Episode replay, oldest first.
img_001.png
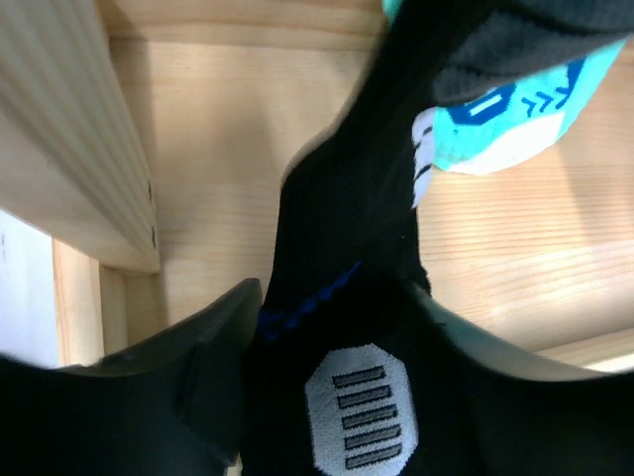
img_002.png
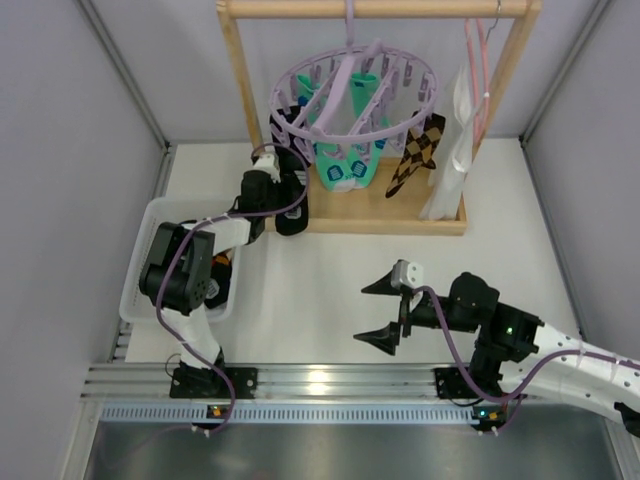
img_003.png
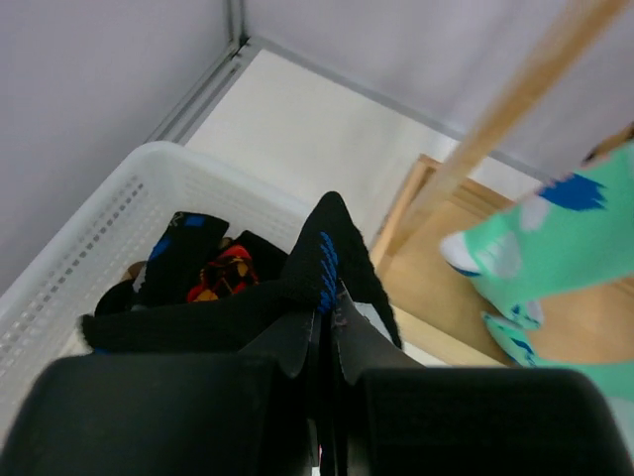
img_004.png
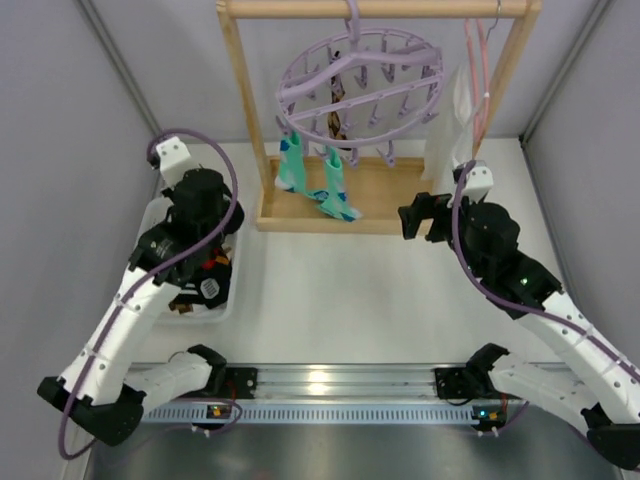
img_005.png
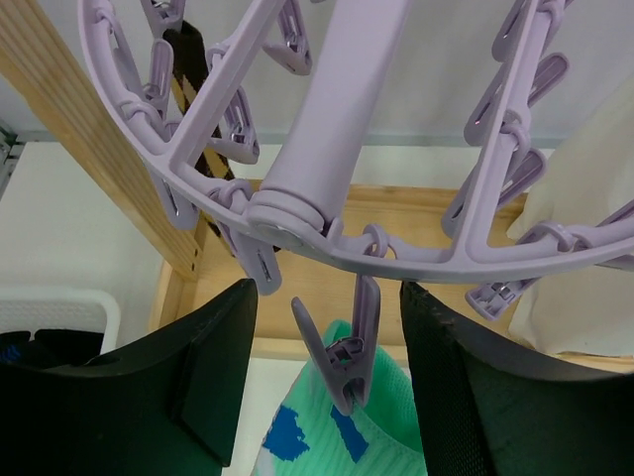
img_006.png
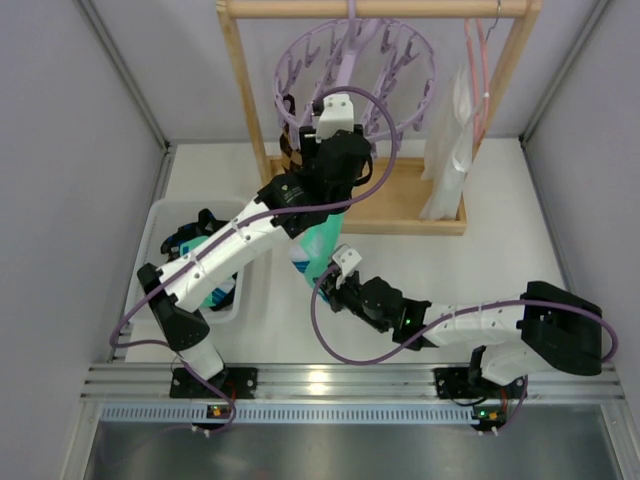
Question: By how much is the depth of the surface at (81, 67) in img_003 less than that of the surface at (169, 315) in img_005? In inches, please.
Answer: 2.8 inches.

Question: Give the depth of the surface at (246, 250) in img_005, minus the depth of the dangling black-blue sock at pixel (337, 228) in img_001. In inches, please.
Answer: 1.2 inches.

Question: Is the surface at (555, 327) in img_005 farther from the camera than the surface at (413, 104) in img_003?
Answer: No.

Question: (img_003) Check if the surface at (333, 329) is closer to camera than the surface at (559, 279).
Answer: Yes.

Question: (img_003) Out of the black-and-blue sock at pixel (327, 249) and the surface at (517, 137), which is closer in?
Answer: The black-and-blue sock at pixel (327, 249).

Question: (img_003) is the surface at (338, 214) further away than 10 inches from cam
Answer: No.

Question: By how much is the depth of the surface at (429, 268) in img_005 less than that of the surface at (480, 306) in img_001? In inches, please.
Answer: 4.8 inches.

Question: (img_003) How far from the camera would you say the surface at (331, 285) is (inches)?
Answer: Approximately 4.7 inches.

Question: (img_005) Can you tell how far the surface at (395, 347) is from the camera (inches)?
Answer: Approximately 17.7 inches.

